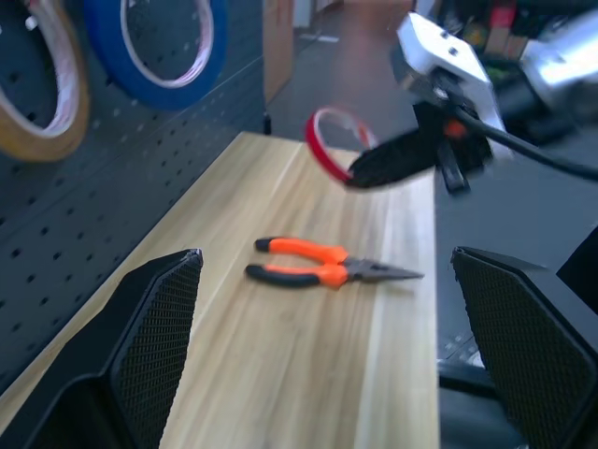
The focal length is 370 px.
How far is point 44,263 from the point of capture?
255mm

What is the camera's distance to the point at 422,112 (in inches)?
9.75

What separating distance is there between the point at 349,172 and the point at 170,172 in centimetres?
20.2

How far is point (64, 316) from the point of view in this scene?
285 mm

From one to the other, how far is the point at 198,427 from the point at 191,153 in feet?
0.98

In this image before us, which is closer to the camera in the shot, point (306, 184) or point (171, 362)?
point (171, 362)

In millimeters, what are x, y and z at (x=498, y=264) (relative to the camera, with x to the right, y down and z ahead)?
(46, 9, 84)

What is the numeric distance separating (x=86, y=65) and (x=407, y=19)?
0.683 feet

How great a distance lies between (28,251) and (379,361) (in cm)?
26.1

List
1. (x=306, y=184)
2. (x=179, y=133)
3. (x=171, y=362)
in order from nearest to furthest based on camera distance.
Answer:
1. (x=171, y=362)
2. (x=179, y=133)
3. (x=306, y=184)

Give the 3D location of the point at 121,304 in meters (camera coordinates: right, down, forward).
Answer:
(-0.034, 0.015, 0.071)

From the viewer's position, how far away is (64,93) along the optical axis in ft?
0.75

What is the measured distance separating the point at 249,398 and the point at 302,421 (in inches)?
1.55

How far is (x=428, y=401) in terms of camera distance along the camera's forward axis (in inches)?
10.35

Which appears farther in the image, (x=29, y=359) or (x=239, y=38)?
(x=239, y=38)

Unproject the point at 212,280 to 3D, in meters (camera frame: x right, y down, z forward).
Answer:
(-0.078, 0.049, 0.338)

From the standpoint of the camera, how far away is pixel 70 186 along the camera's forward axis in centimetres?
26.5

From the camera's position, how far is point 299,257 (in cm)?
36.8

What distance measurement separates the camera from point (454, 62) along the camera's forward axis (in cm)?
19.4

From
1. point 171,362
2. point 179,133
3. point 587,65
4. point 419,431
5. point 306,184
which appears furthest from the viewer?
point 306,184

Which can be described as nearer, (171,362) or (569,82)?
(171,362)

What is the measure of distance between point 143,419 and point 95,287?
288mm

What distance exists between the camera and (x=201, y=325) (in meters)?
0.30
